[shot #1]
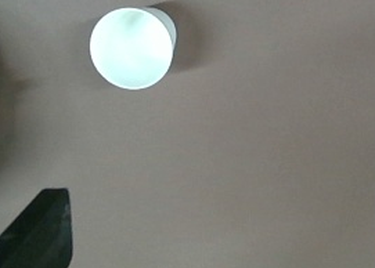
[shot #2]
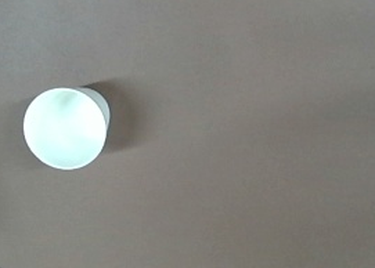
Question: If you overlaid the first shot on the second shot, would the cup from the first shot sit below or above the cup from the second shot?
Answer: above

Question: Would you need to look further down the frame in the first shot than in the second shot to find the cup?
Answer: no

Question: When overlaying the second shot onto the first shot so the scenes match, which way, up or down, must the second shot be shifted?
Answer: up

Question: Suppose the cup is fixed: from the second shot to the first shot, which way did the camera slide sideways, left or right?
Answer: left

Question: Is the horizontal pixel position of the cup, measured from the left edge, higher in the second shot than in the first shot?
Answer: no

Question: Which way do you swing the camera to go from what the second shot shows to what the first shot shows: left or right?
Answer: left

